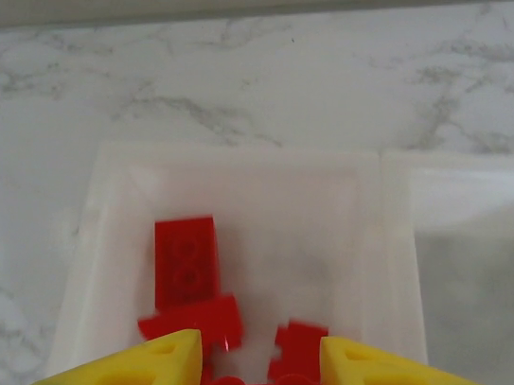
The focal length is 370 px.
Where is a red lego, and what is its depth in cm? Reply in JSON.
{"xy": [187, 277], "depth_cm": 19.1}
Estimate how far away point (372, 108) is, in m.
0.258
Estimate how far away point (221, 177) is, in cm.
16.5
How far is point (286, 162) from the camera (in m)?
0.159
